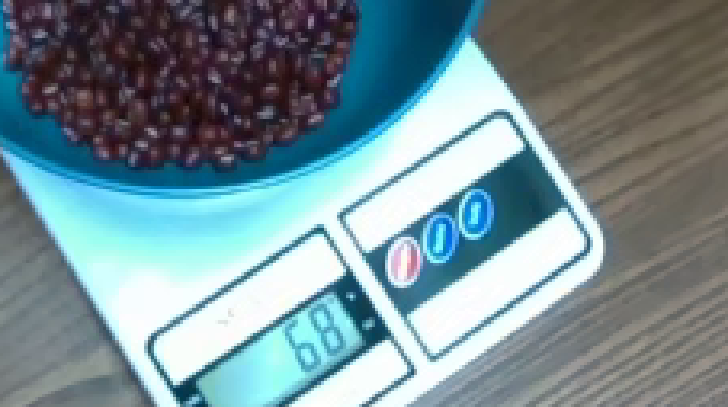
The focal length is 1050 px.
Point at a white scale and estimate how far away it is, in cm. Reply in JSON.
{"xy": [303, 296], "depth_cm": 32.9}
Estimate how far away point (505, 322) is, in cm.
33.5
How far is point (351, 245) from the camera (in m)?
0.33
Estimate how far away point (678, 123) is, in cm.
37.0
